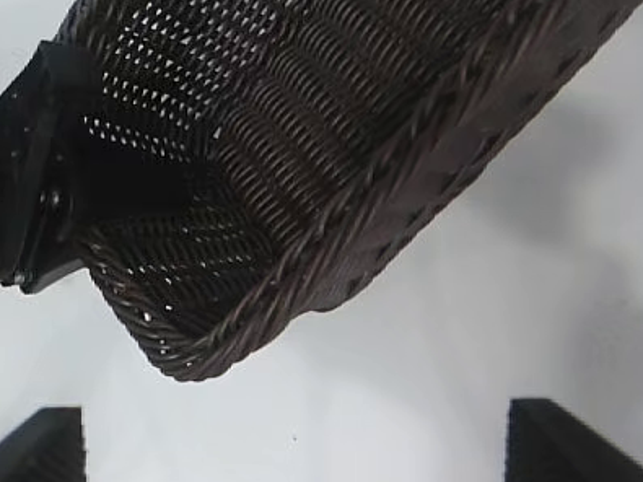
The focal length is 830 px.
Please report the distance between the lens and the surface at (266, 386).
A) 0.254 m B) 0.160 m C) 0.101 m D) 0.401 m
D
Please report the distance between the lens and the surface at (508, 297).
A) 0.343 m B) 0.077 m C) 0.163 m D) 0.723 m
A
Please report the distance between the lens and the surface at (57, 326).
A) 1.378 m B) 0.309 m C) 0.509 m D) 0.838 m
C
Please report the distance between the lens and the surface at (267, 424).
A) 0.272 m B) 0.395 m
B
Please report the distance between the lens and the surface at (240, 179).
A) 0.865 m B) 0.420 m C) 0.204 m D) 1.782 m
B
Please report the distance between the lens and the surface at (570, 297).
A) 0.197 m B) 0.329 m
B
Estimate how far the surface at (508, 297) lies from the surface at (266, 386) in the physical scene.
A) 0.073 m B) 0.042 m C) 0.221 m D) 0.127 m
D
